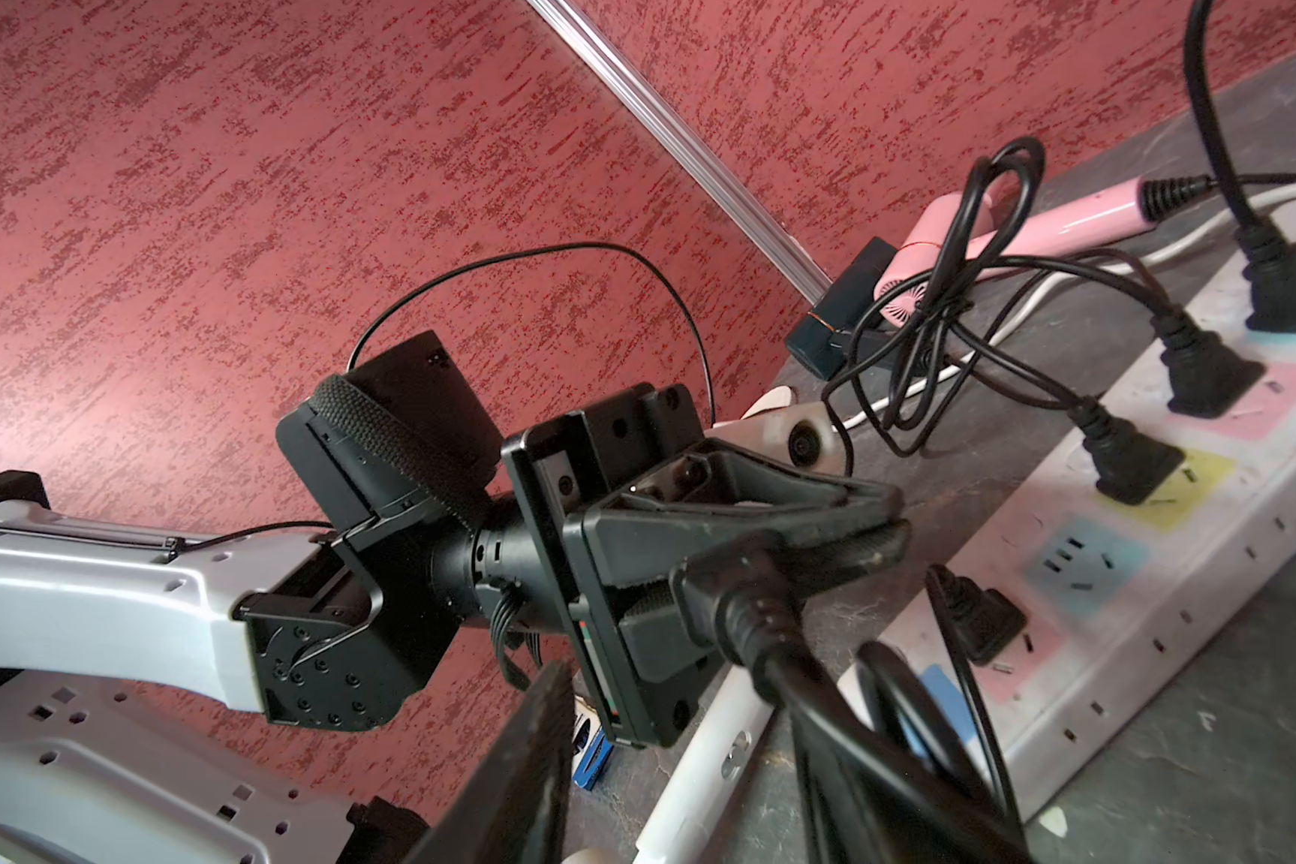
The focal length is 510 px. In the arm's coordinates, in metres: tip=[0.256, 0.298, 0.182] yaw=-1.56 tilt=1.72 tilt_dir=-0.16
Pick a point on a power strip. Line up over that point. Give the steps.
Power strip: pixel (1249, 525)
Spot straight below the gripper: below the picture
Error right in the picture ~ 0.123 m
Error up in the picture ~ 0.077 m
Picture right, in the arm's axes = (cos(yaw), sin(yaw)) = (cos(-1.56), sin(-1.56)) = (0.011, -1.000)
Picture up, in the arm's axes = (-sin(yaw), cos(yaw)) = (1.000, 0.011)
Move = error right * picture right + error up * picture up = 0.123 * (0.011, -1.000) + 0.077 * (1.000, 0.011) = (0.078, -0.122) m
Goal = tip + move = (0.256, 0.298) + (0.078, -0.122) = (0.334, 0.176) m
Length of the move = sqrt(0.078**2 + (-0.122)**2) = 0.145 m
Already lined up (within 0.02 m)? 0.145 >= 0.02, so no
